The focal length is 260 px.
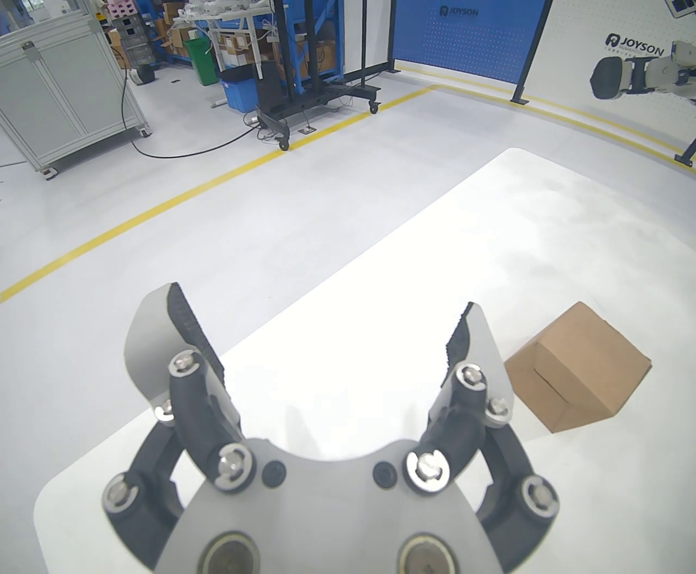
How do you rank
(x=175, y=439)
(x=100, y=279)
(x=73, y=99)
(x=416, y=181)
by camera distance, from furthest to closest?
(x=73, y=99), (x=416, y=181), (x=100, y=279), (x=175, y=439)

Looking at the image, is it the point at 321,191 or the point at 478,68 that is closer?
the point at 321,191

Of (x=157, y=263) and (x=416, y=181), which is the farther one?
(x=416, y=181)

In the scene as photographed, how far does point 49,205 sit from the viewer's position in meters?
1.70

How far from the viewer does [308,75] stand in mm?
2315

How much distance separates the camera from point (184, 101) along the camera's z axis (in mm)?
2829

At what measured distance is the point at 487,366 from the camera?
0.09 metres

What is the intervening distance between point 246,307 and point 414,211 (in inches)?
39.96

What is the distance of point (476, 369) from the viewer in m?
0.08

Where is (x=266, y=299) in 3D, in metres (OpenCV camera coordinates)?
(-0.286, 0.033, 1.124)

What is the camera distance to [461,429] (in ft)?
0.22

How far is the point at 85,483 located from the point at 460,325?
36.5 centimetres

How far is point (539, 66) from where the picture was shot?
6.825 ft

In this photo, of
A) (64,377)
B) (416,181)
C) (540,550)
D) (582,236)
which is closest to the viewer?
(540,550)

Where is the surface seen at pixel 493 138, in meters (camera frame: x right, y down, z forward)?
(1.221, -1.160, 1.904)

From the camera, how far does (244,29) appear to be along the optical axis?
198.0cm

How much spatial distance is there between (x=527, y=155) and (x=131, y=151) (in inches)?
110.66

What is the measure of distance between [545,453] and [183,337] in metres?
0.34

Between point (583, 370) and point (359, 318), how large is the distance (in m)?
0.22

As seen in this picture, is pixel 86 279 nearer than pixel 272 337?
No

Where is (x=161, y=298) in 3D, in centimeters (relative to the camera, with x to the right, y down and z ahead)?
(-6.1, 0.3, 9.1)

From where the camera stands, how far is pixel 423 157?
1.76 metres

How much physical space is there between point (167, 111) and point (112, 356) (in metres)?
2.89
